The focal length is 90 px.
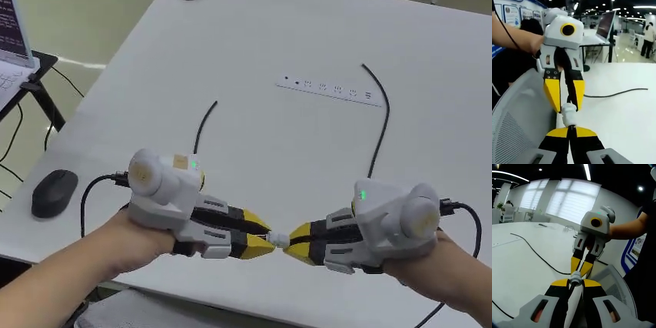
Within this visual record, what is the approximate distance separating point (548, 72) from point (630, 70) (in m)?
0.57

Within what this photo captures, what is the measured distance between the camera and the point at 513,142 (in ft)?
0.49

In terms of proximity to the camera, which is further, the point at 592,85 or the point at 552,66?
the point at 592,85

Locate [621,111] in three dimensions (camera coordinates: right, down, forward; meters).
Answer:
(0.179, 0.110, 0.297)

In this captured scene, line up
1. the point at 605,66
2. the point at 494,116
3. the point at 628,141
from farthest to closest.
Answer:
the point at 605,66 → the point at 628,141 → the point at 494,116

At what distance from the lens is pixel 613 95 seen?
367 millimetres

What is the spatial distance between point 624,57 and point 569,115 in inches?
128.33

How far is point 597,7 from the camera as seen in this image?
4050 millimetres

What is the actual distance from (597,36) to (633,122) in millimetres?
716

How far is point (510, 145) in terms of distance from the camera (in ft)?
0.45

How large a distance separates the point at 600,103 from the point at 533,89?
255 mm

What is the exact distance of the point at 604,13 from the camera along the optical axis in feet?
1.88

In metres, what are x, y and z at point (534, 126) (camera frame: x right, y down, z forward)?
(-0.119, 0.138, 0.237)

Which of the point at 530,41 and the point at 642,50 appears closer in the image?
the point at 530,41

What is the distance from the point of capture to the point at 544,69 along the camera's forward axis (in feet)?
0.45

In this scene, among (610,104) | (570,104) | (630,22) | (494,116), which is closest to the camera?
(570,104)

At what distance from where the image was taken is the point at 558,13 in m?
0.14

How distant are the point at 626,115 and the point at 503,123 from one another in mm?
392

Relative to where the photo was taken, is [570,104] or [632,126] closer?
[570,104]

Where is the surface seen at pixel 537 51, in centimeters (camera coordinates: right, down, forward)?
(-7.1, -6.1, 16.3)

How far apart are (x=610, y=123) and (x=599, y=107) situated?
80 millimetres

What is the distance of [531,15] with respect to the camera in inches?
78.76

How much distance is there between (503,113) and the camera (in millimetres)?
169
